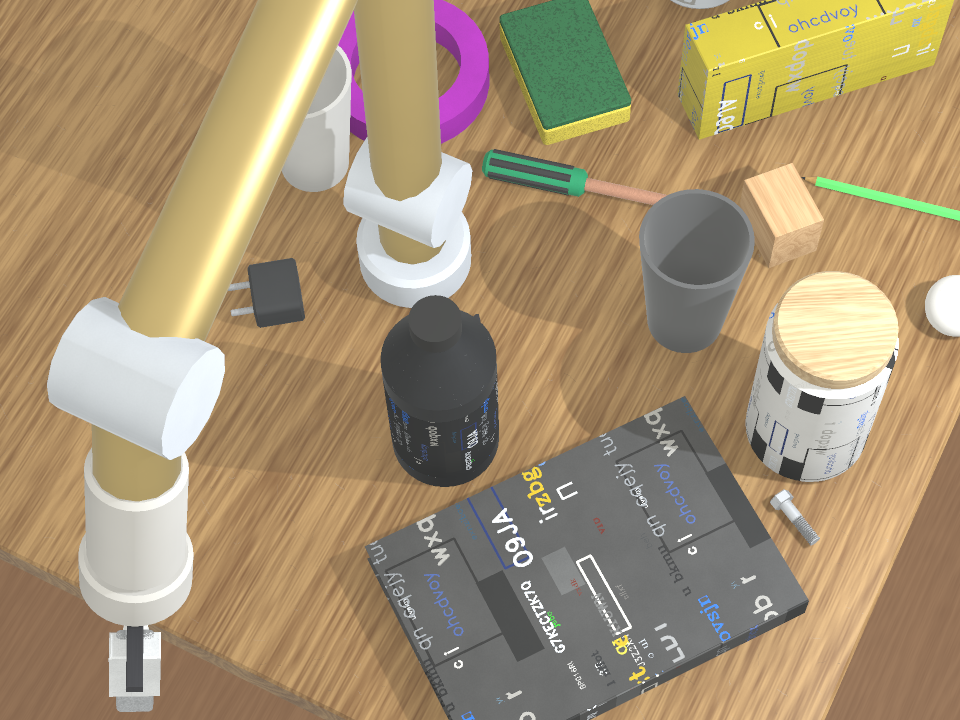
estimated depth of the block at (781, 215):
1.31m
the bottle at (441, 393) depth value:
1.17m
the bolt at (794, 515) distance from lens:
1.25m
